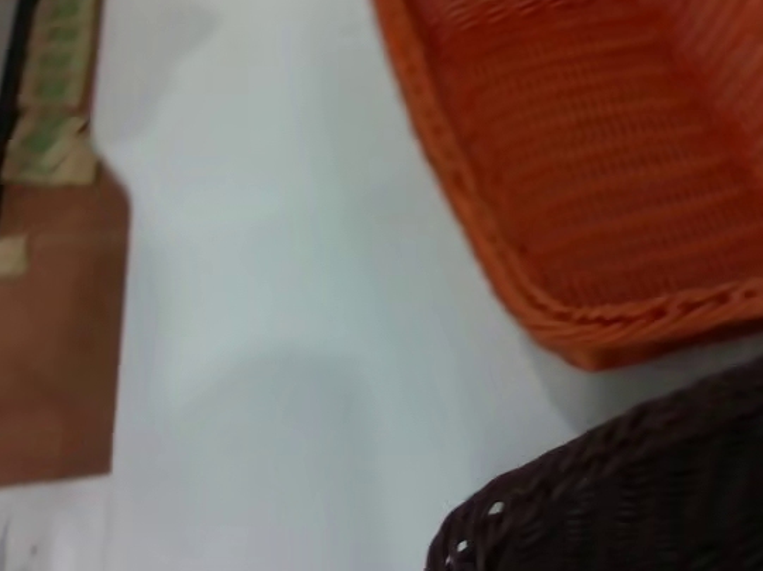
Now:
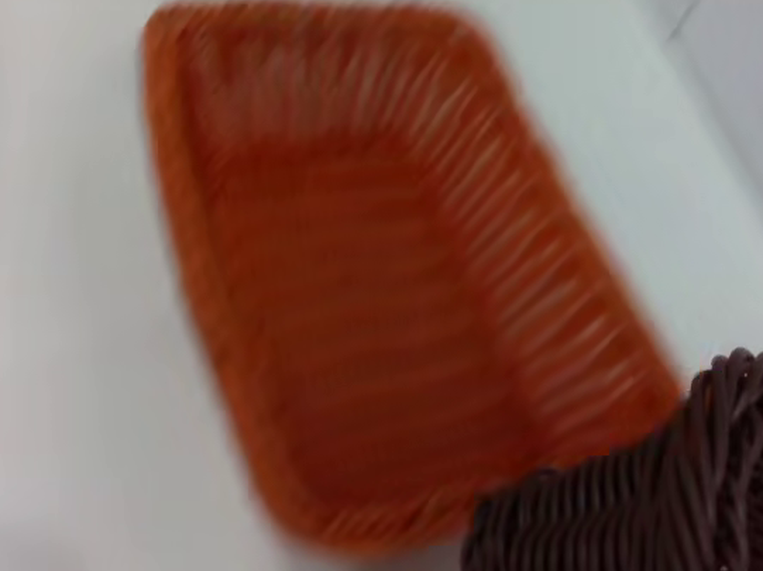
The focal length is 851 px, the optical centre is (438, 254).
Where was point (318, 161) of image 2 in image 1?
[543, 21]
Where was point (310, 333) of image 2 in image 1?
[547, 183]
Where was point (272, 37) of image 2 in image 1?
out of view
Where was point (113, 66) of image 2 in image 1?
out of view
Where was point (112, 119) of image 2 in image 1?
[347, 13]
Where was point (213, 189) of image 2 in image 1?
[442, 60]
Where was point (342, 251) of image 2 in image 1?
[573, 104]
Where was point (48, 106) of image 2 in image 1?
[292, 10]
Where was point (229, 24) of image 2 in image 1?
out of view
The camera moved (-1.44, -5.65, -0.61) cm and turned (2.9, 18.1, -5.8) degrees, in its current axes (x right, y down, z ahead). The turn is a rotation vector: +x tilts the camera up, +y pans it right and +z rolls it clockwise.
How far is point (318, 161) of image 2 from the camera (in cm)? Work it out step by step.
In image 1: (543, 21)
Lens distortion: small
With the camera's turn undone = (543, 21) rotated by (-2.9, -18.1, 5.8) degrees = (293, 64)
Disparity in y = 64 - 161 = -97 px
Pixels from centre = 64 - 254 = -190 px
Depth = (focal length * move down - pixels from centre * move ahead) / disparity = (851 * (-5.65) - (-190) * (-0.61)) / (-97) = (-4808.15 - 115.9) / (-97) = -4924.05 / (-97) = 50.8 cm
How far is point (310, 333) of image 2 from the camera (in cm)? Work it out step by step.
In image 1: (547, 183)
Lens distortion: small
With the camera's turn undone = (547, 183) rotated by (-2.9, -18.1, 5.8) degrees = (281, 224)
Disparity in y = 224 - 333 = -109 px
Pixels from centre = 224 - 254 = -30 px
Depth = (focal length * move down - pixels from centre * move ahead) / disparity = (851 * (-5.65) - (-30) * (-0.61)) / (-109) = (-4808.15 - 18.3) / (-109) = -4826.45 / (-109) = 44.3 cm
